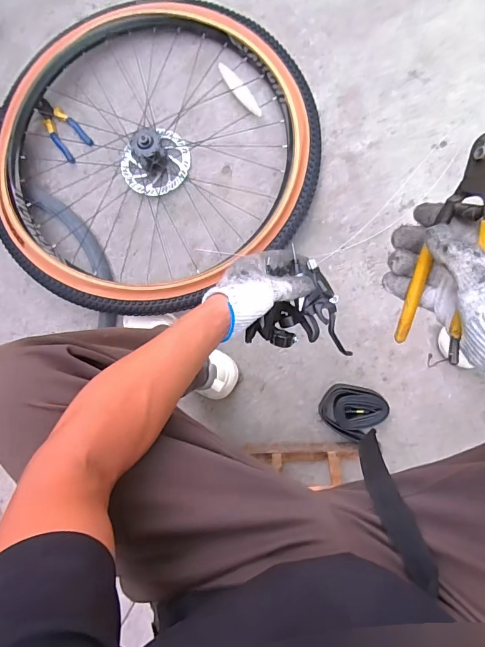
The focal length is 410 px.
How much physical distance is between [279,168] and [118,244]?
392mm

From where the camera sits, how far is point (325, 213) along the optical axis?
881 millimetres

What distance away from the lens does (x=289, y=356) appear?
861 millimetres

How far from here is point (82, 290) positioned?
79.9 centimetres

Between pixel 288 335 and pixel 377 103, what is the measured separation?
619 millimetres

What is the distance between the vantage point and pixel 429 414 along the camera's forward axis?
80.5 centimetres

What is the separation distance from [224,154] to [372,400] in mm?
610

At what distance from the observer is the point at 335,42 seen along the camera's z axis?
35.26 inches

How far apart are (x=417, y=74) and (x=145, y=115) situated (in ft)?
1.881

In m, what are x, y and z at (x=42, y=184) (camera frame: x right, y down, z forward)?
(-0.467, -0.322, 0.956)

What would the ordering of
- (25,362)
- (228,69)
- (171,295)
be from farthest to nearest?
(228,69), (171,295), (25,362)

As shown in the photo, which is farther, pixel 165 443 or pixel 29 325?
pixel 29 325

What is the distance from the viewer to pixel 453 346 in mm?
368

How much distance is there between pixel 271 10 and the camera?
911 mm

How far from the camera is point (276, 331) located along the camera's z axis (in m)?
0.542

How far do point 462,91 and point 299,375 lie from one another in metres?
0.651

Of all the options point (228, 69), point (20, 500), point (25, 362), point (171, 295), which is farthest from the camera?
point (228, 69)

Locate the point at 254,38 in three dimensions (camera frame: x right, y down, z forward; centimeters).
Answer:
(2.5, -59.1, 87.4)

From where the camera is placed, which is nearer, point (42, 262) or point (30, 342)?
point (30, 342)

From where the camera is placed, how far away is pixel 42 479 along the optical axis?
311 mm

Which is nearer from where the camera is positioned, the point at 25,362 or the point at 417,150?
the point at 25,362

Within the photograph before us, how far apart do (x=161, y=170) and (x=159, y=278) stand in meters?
0.238

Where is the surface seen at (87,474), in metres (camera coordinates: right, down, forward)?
(-0.125, 0.122, 0.321)
